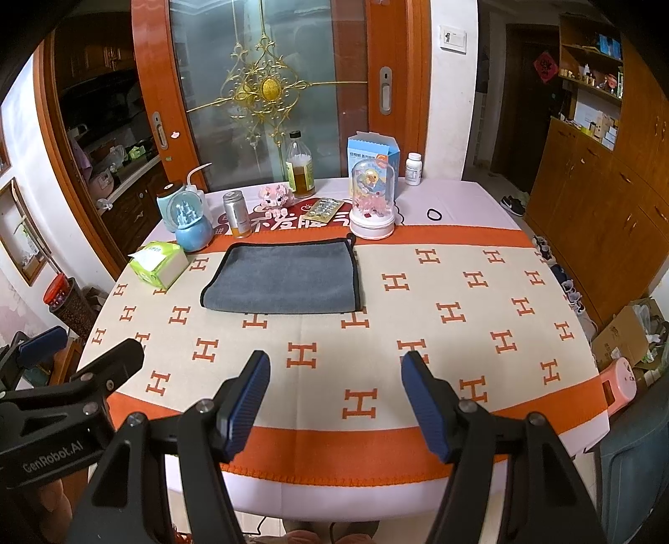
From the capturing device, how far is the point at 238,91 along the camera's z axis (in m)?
0.60

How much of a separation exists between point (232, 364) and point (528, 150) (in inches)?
130.87

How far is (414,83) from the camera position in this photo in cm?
55.6

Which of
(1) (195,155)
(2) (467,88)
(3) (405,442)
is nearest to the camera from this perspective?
(3) (405,442)

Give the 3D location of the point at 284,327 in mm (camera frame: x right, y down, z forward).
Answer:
(-87, 67, 422)

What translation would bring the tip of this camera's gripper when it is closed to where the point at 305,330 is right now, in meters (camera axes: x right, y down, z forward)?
(-0.052, 0.034, 0.288)

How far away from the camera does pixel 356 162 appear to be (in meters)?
0.62

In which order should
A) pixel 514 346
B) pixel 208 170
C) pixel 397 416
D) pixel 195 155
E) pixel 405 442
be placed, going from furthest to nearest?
pixel 208 170
pixel 195 155
pixel 514 346
pixel 397 416
pixel 405 442

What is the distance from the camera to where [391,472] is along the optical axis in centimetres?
26.2

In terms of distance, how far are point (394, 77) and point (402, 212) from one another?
1.449 feet

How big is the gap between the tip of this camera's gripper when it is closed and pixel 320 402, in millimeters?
242

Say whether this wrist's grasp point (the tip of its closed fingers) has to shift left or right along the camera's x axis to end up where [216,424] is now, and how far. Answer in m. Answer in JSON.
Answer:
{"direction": "left", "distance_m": 0.044}

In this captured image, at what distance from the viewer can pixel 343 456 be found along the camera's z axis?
0.924ft

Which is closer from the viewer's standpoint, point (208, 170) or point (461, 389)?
point (461, 389)

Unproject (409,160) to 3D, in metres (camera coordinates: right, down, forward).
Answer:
(0.228, -0.391, 0.696)

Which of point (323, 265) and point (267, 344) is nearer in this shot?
point (267, 344)

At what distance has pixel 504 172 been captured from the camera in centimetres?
254.9

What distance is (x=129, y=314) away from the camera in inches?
17.76

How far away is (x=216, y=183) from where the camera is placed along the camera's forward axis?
846 millimetres

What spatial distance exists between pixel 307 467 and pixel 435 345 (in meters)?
0.27

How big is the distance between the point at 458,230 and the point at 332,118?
1.730ft

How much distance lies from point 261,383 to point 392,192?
19.28 inches

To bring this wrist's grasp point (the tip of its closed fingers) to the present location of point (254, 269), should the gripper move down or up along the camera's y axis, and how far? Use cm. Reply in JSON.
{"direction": "up", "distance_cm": 7.4}

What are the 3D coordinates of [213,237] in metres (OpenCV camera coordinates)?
(-0.319, -0.131, 0.601)

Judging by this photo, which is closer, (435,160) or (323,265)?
(323,265)

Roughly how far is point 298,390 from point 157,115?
99.4 cm

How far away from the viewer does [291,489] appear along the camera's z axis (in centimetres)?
25.1
